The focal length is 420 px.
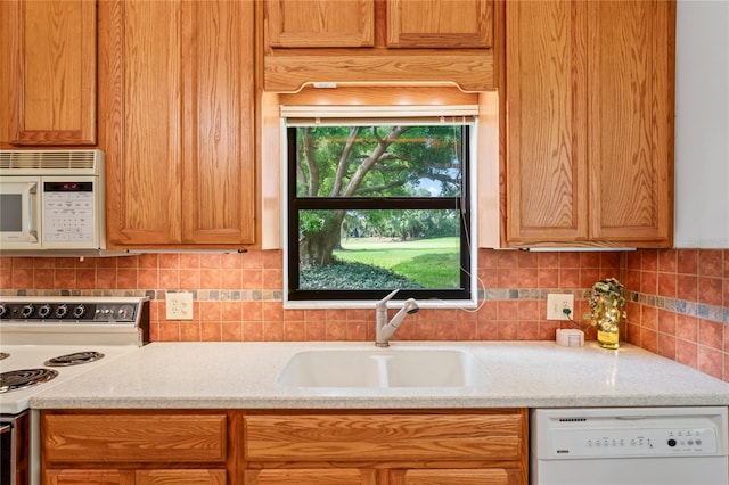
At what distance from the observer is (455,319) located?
1967mm

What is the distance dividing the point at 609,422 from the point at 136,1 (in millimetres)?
2240

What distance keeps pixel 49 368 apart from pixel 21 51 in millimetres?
1215

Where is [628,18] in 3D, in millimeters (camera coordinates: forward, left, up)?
(1594, -1000, 849)

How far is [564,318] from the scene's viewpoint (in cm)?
195

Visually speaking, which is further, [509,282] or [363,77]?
[509,282]

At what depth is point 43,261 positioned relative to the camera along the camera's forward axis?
1.95 meters

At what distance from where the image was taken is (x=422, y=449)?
130 cm

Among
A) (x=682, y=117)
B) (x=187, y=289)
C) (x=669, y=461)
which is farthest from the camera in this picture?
(x=187, y=289)

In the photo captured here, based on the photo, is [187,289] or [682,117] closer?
[682,117]

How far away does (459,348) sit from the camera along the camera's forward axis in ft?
6.04

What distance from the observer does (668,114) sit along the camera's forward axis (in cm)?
158

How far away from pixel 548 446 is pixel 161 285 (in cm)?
170

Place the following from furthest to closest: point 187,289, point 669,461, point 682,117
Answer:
point 187,289, point 682,117, point 669,461

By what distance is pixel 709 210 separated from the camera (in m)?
1.44

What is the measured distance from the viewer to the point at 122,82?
1621 mm

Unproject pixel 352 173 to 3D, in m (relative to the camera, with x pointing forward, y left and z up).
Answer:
(2.09, 0.06, 0.34)

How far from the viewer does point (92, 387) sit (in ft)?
4.42

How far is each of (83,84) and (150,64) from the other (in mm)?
270

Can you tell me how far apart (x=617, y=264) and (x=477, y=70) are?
1119 mm

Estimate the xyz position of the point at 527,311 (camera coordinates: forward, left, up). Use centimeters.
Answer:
(196, -76, -32)

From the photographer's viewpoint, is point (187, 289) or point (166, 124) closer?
point (166, 124)

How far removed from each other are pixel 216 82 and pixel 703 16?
5.77ft
